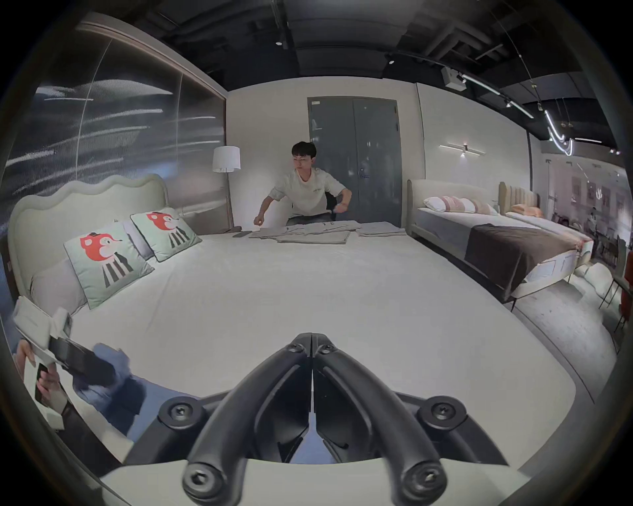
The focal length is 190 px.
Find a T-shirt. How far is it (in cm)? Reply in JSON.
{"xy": [306, 195], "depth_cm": 161.1}
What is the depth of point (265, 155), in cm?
261.9
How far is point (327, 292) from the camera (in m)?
0.53
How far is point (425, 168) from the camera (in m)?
2.59
